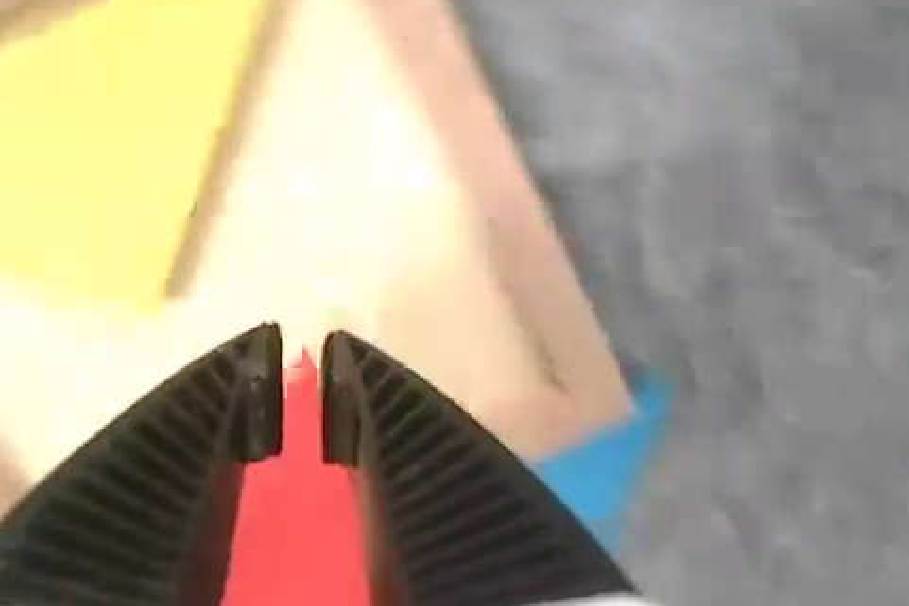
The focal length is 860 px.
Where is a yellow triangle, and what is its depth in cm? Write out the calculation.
Pixel: (55, 161)
Edges: (5, 29), (141, 308)
Size in the image = sqrt((141 - 5)^2 + (308 - 29)^2) = 310 px
True size ≈ 4.9 cm
Distance from the camera = focal length * true size / size in the image = 860 * 4.9 / 310 = 13.6 cm
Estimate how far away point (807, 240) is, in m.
0.159
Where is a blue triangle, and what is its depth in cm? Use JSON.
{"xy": [605, 463], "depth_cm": 16.4}
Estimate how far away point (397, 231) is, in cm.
15.2
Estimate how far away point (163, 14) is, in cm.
13.1
